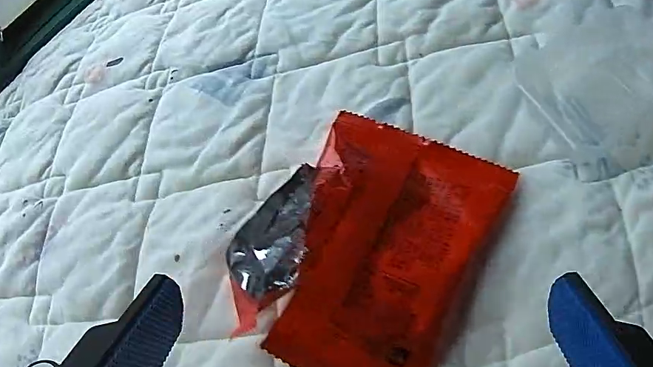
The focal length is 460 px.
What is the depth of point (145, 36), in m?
0.297
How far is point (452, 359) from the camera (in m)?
0.160
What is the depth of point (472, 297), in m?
0.173
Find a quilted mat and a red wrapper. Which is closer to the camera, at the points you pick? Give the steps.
Quilted mat: at (334, 1), depth ~ 28.1 cm
Red wrapper: at (401, 262), depth ~ 18.0 cm
Comparison: 18.0 < 28.1
Answer: red wrapper
